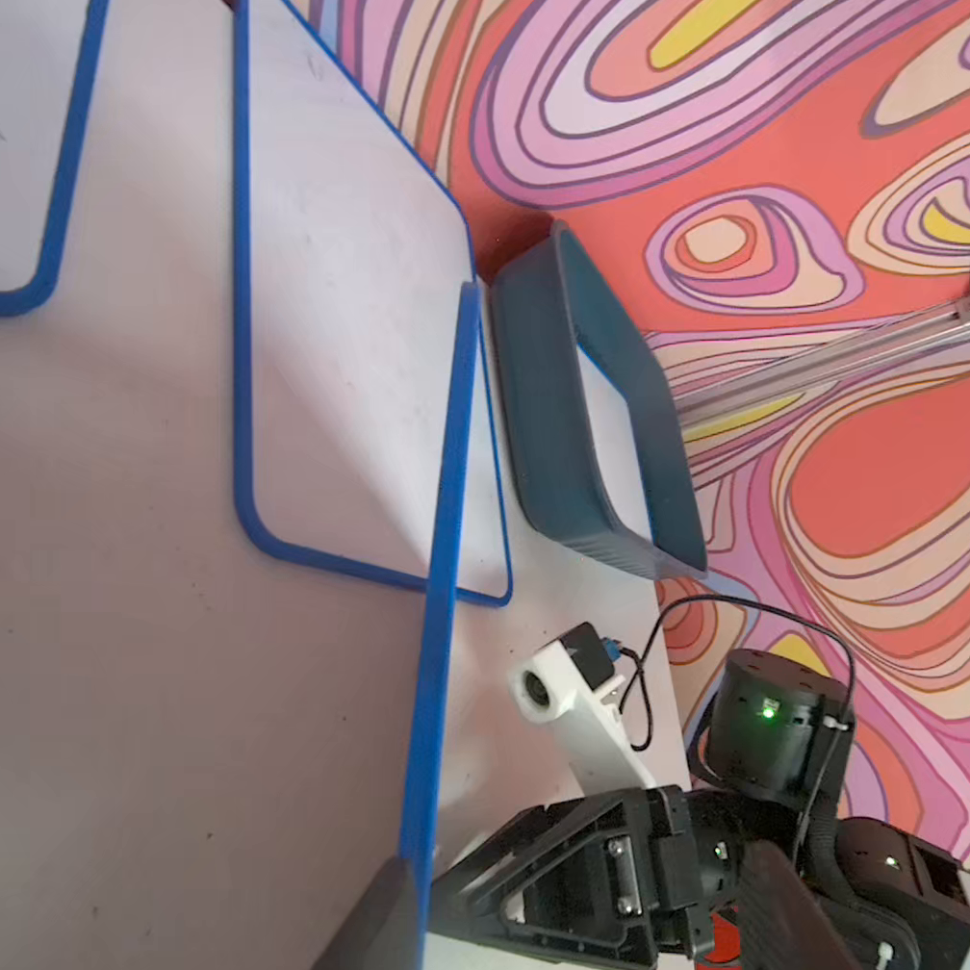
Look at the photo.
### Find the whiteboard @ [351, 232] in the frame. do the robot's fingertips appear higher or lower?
lower

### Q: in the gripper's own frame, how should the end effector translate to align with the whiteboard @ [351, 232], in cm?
left 11.5cm and up 6.6cm

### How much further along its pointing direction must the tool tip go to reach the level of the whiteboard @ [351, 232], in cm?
33.1cm

